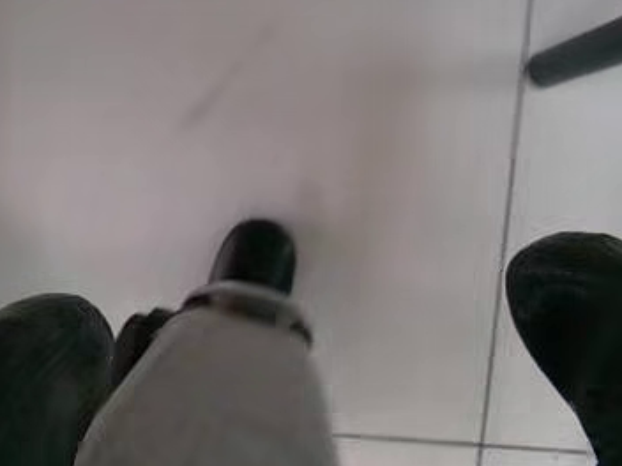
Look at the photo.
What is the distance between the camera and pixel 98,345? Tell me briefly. The scene depth at pixel 98,345 is 9.6cm.
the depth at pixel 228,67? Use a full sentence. As far as I can tell, pixel 228,67 is 57.4cm from the camera.
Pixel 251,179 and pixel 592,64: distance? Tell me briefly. Going straight from pixel 251,179 to pixel 592,64 covers 26.3cm.
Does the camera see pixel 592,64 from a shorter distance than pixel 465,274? Yep.
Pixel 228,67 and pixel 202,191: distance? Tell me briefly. Between pixel 228,67 and pixel 202,191, the distance is 10.3cm.
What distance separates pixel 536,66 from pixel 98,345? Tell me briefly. Pixel 536,66 and pixel 98,345 are 54.2cm apart.
